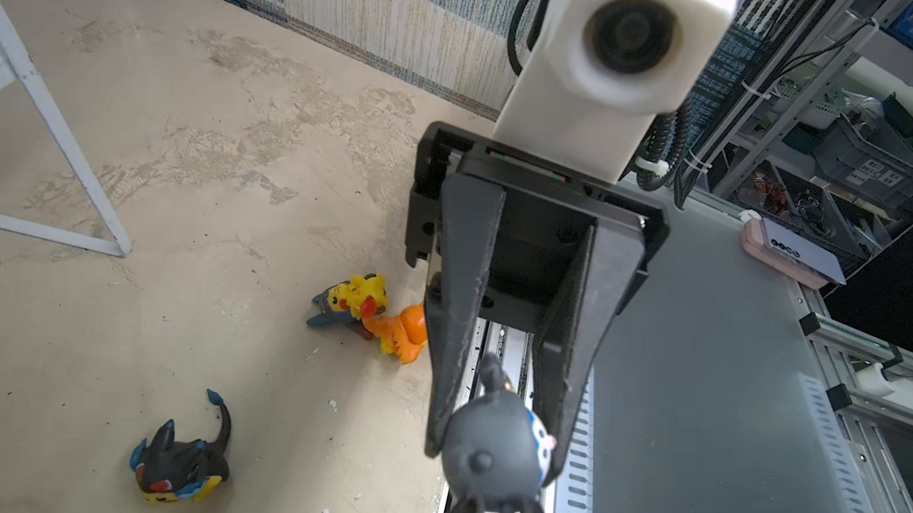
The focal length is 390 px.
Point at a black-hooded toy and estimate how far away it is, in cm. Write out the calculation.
Pixel: (179, 465)
Endpoints: (141, 490), (231, 426)
Apparent span = √((231 - 141)² + (490 - 426)²) = 110 px
True span ≈ 7.1 cm
Depth = focal length × true span / apparent span = 390 × 7.1 / 110 = 25.2 cm
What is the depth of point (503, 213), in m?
0.141
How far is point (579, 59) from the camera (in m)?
0.101
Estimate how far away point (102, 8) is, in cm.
50.3
